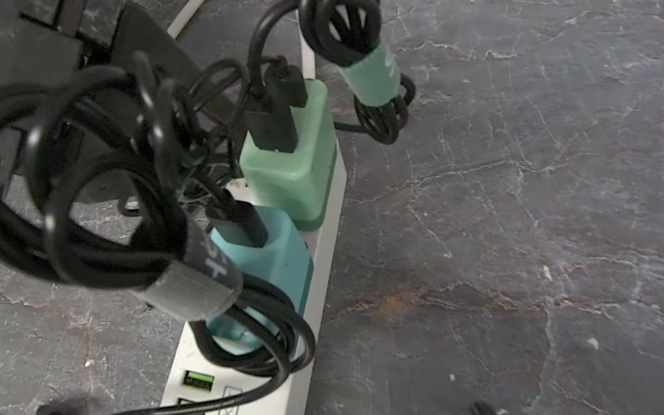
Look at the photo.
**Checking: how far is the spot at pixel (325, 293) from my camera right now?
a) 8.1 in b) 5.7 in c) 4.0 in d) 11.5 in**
a) 8.1 in

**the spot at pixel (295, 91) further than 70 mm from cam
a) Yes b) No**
a) Yes

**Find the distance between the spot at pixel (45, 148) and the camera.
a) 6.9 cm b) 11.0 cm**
a) 6.9 cm

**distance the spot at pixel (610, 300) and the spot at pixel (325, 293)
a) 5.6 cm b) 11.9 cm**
b) 11.9 cm

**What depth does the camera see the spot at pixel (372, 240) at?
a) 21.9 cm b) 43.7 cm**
a) 21.9 cm

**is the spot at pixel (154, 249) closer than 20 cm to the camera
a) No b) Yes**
b) Yes

